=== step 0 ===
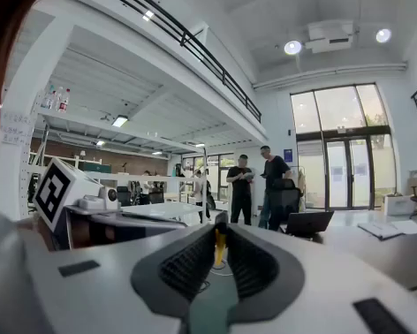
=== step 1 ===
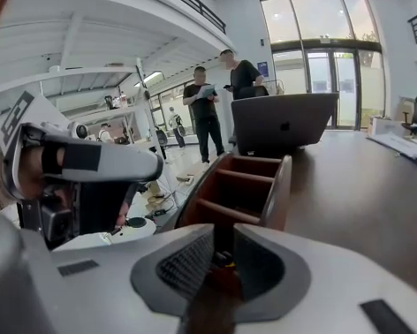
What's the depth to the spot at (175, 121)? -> 14.7 feet.
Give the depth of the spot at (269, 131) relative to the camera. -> 1.2 feet.
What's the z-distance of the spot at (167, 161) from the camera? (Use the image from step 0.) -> 21.2 feet.
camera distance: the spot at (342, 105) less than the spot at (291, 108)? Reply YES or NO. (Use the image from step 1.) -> NO.
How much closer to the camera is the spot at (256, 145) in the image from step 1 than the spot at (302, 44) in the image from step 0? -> 6.6 feet.
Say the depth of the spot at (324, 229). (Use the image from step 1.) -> 0.5 feet.
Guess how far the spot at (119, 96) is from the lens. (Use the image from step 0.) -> 6.5 feet.
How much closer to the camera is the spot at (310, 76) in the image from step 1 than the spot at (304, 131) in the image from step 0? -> 3.8 feet.
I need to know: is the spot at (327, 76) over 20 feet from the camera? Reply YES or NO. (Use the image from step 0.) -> NO.
